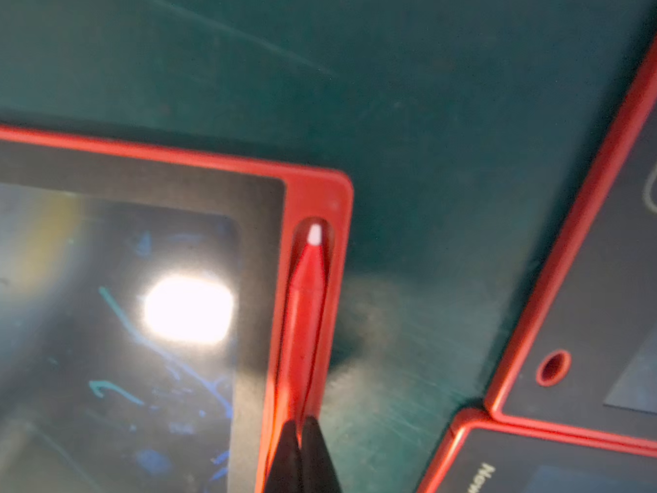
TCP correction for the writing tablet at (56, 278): 6.6 cm left, 4.6 cm up
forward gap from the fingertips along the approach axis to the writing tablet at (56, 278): 1.1 cm
